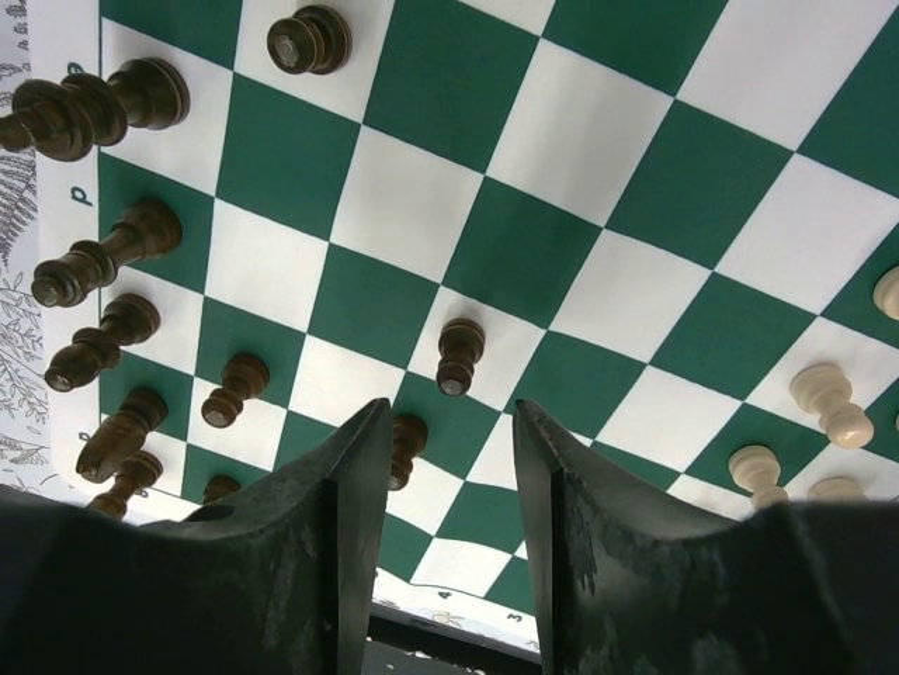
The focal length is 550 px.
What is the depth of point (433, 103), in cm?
14.8
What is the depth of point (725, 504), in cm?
21.3
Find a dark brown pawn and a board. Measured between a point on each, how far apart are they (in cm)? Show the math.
Dark brown pawn: at (245, 373), depth ≈ 19.4 cm
Board: at (648, 189), depth ≈ 15.3 cm
Difference across the image ≈ 13.9 cm
Depth difference = 19.4 - 15.3 = 4.1 cm
Straight-line distance = sqrt(difference across the image^2 + depth difference^2) = sqrt(13.9^2 + 4.1^2) = 14.5 cm
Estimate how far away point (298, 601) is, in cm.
6.8
